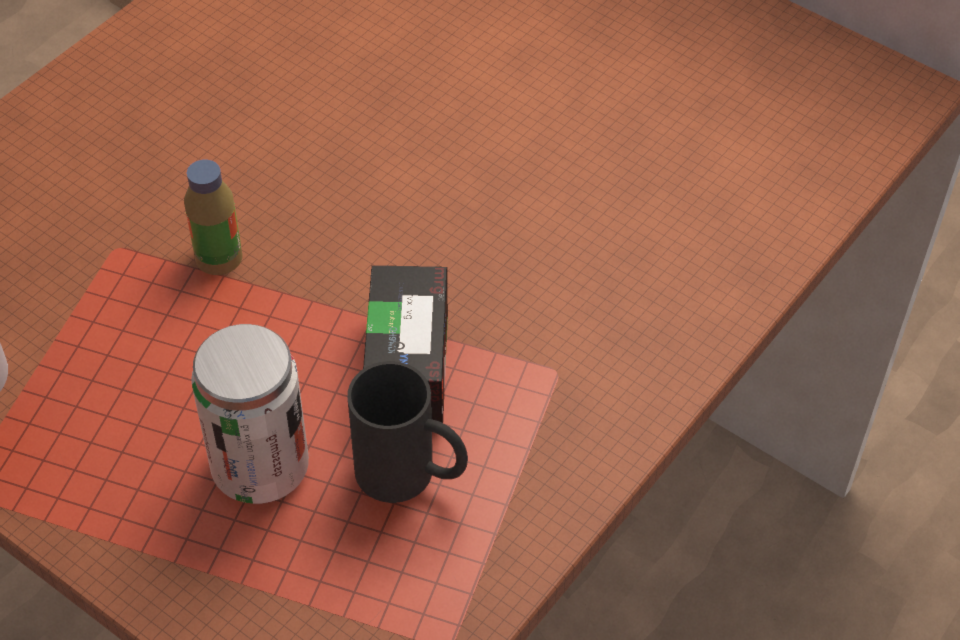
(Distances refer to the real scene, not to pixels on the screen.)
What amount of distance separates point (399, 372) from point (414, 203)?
297 mm

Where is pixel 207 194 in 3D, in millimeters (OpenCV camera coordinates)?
(-244, -112, 1478)

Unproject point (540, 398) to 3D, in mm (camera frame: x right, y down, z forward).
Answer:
(54, 70, 1468)

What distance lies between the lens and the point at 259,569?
1359 mm

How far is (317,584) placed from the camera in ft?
4.432

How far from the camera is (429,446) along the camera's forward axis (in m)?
1.373

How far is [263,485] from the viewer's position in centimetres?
137.1

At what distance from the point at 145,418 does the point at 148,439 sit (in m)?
0.023

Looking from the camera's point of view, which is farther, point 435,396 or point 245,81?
point 245,81

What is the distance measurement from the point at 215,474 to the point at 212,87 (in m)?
0.496

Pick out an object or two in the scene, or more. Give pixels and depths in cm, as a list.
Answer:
- box [410,323]: 142.9 cm
- mug [400,448]: 133.7 cm

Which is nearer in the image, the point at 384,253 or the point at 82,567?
the point at 82,567

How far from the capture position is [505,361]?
58.78 inches

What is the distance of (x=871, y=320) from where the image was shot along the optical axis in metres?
2.055

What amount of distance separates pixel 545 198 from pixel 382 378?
13.16 inches

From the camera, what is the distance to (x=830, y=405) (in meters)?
2.218

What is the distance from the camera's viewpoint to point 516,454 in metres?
1.431
